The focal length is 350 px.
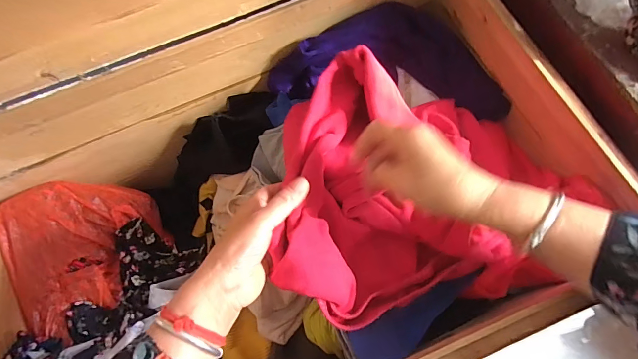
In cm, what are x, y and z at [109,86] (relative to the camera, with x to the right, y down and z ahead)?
(-26.2, -11.6, 43.9)

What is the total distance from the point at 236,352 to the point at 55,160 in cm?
40.5

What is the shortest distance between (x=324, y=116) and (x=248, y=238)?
196mm

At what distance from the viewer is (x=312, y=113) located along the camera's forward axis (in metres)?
0.43

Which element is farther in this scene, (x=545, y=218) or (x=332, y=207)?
(x=332, y=207)

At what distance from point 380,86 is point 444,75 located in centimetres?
13.2

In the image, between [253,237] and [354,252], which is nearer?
[253,237]

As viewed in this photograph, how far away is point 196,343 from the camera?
0.905 feet

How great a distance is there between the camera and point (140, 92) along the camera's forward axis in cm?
48.0

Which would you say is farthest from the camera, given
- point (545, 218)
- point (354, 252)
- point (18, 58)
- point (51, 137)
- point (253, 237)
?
point (51, 137)

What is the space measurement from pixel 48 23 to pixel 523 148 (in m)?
0.62

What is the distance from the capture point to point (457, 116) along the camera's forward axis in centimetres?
45.8

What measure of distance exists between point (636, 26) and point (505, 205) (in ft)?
0.85

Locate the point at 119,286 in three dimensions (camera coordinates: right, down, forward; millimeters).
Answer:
(-316, 169, 558)

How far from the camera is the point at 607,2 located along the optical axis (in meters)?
0.38

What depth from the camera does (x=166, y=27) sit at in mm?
453

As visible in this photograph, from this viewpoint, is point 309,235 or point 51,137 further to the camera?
point 51,137

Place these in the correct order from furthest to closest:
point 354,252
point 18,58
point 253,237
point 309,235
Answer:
point 18,58 → point 354,252 → point 309,235 → point 253,237

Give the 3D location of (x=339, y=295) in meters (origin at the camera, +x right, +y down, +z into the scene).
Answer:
(0.020, 0.115, 0.348)

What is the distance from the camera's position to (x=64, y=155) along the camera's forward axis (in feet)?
1.79

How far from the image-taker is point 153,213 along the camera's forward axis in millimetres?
612

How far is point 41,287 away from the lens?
1.749ft

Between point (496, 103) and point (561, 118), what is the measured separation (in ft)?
0.35
